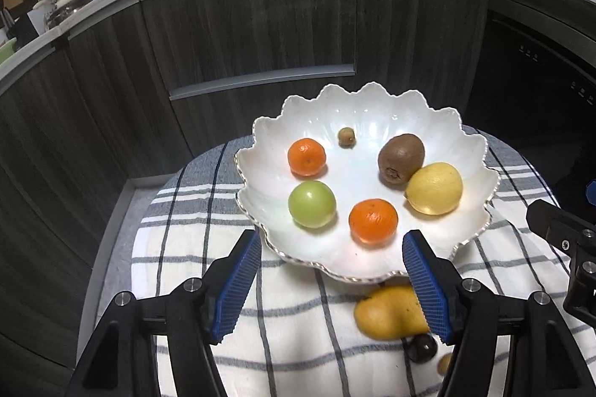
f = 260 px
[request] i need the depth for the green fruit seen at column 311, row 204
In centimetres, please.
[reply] Close to 24.5 cm.
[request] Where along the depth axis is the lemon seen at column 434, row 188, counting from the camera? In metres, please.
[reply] Around 0.246 m.
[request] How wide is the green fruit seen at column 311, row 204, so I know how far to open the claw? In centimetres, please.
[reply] I'd estimate 4.8 cm.
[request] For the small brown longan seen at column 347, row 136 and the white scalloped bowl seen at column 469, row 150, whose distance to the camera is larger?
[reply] The small brown longan is the farther one.
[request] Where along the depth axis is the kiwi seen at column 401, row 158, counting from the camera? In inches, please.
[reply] Somewhere near 10.8 in.
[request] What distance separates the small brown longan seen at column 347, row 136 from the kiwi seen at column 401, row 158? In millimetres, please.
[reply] About 102 mm, straight-line.
